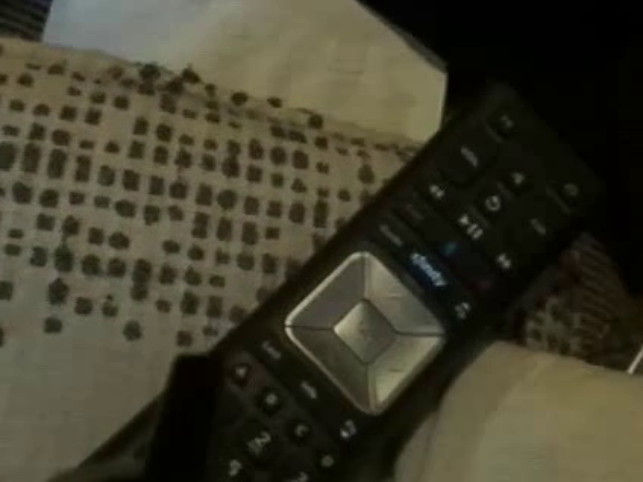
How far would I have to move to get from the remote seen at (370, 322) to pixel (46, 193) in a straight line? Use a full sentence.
A string stretched from the remote seen at (370, 322) to pixel (46, 193) would measure 0.091 m.
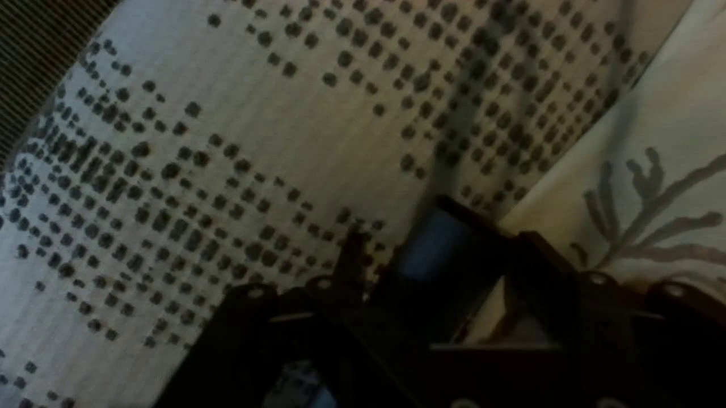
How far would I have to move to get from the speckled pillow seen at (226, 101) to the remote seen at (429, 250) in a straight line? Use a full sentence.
A string stretched from the speckled pillow seen at (226, 101) to the remote seen at (429, 250) would measure 0.089 m.
